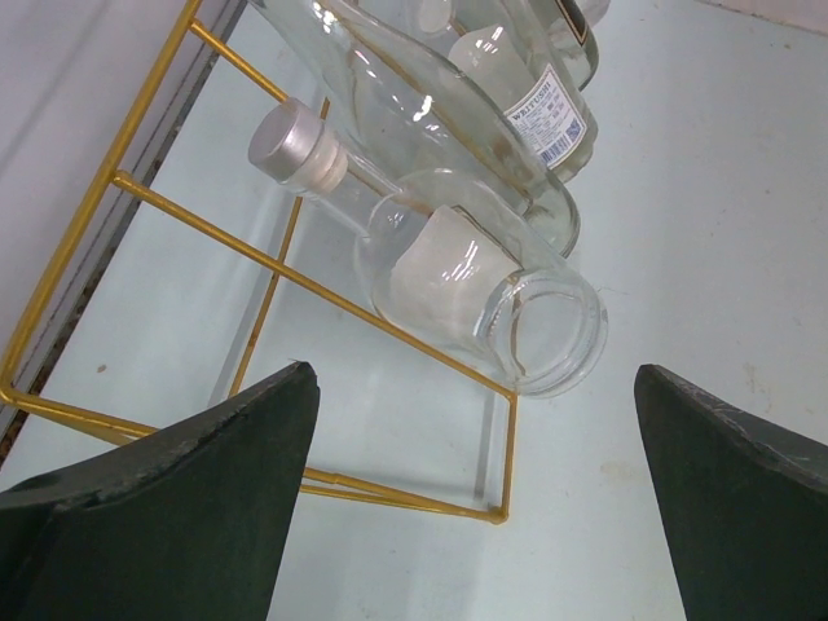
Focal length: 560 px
fingers closest to the rack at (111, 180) or the bottle at (466, 281) ... the bottle
